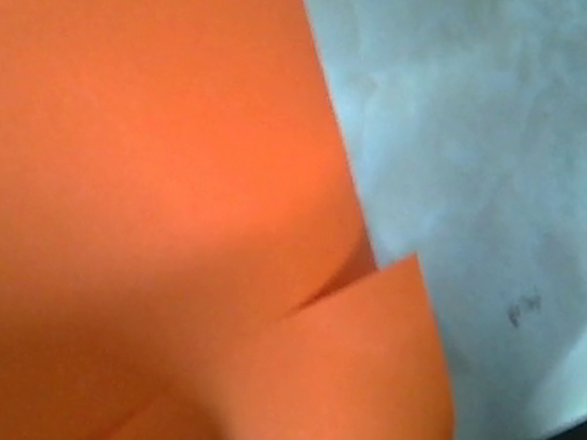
Q: So how far away from us is pixel (x=492, y=243) in this picture (centimeters)? Round it.
A: 15
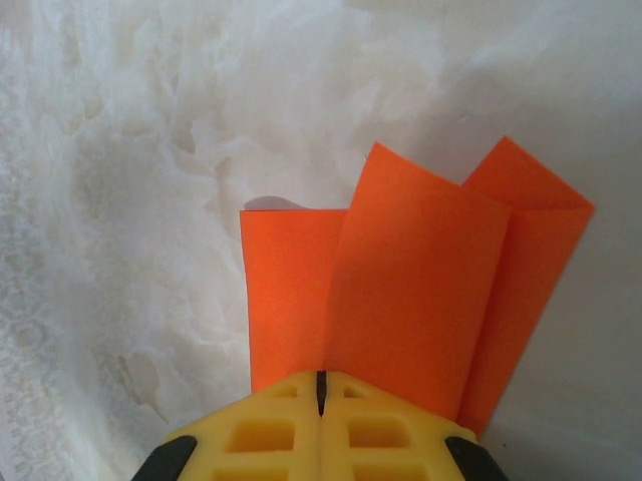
Q: So how far away from us is pixel (x=214, y=57) in this picture (centimeters)? Round it.
A: 11
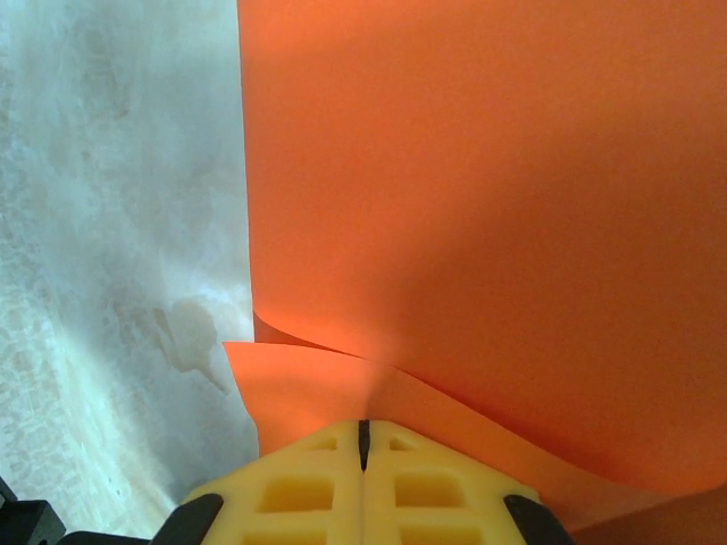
Q: So how far away from us is pixel (x=88, y=281) in this picture (centimeters)? Round it.
A: 19
